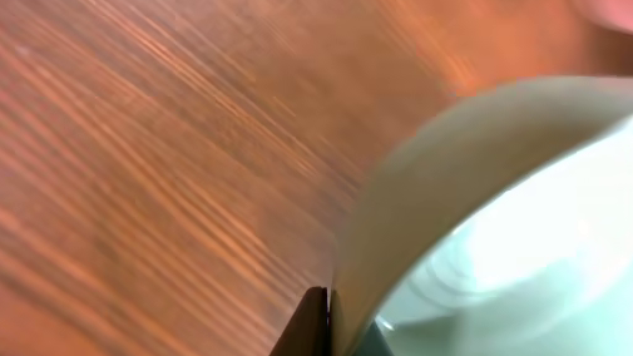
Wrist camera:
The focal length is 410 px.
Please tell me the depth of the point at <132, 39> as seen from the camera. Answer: 18 cm.
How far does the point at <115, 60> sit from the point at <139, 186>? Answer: 6 cm.
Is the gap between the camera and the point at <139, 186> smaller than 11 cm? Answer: No.
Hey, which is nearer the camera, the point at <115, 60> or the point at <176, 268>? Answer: The point at <115, 60>.
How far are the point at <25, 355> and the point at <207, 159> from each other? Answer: 16 cm.
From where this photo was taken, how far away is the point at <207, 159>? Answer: 20 cm.
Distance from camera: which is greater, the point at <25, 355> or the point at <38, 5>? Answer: The point at <25, 355>.
